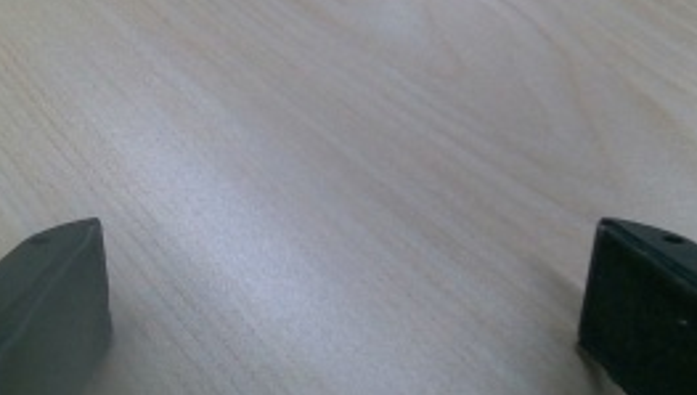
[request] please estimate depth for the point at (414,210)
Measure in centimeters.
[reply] 11.6 cm
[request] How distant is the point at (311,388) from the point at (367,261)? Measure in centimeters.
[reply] 2.6 cm
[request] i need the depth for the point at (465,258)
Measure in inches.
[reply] 4.4 in
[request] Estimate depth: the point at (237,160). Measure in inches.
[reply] 4.7 in
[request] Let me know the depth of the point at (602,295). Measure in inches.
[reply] 3.4 in
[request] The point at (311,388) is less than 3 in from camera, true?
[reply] No
